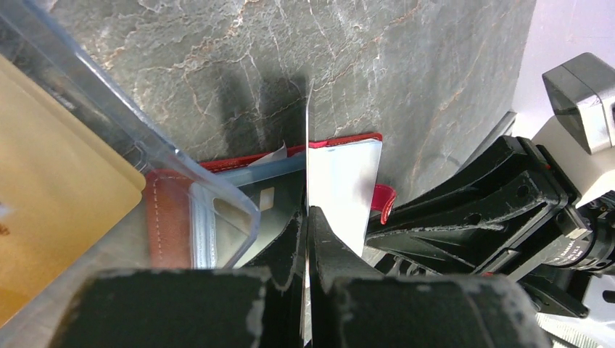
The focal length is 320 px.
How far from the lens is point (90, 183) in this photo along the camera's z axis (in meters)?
0.086

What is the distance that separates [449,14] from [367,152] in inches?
5.75

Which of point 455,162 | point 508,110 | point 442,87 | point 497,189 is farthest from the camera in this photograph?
point 508,110

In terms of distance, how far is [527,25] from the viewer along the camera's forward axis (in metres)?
0.442

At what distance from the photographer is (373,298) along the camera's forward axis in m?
0.032

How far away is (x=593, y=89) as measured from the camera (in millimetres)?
155

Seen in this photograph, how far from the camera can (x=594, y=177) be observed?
17.1 cm

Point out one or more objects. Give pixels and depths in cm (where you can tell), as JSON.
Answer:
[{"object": "clear tray", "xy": [123, 123]}, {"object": "gold card", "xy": [43, 181], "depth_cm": 7.8}]

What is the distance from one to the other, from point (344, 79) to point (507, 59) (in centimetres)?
35.1

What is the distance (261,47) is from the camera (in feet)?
0.440

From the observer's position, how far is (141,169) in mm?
111

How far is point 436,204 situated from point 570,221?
0.077 m

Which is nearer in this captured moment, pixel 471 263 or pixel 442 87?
pixel 471 263

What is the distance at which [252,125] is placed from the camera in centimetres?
14.4

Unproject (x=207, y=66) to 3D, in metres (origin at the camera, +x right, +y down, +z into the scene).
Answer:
(-0.040, -0.042, 0.120)

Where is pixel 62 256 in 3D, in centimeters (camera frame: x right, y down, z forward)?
(-6.9, 2.2, 8.6)

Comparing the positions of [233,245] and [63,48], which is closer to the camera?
[63,48]

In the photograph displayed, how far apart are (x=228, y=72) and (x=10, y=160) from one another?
75 mm
